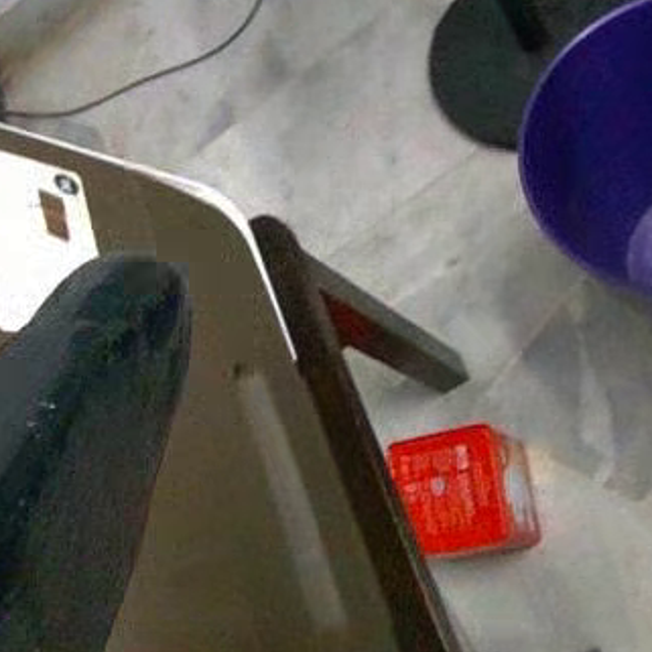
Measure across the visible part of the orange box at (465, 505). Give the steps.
Physical size ≈ 11.3 cm
Endpoints: (451, 430), (474, 551)
Apparent size = √((474 - 451)² + (551 - 430)²) = 123 px
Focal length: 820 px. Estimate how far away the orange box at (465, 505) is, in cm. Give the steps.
Depth = focal length × physical size / apparent size = 820 × 11.3 / 123 = 75.3 cm
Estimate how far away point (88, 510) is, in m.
0.071
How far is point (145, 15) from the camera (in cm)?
136.5
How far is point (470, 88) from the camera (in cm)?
104.9
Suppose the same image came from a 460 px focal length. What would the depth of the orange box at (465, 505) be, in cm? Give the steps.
Depth = focal length × physical size / apparent size = 460 × 11.3 / 123 = 42.3 cm
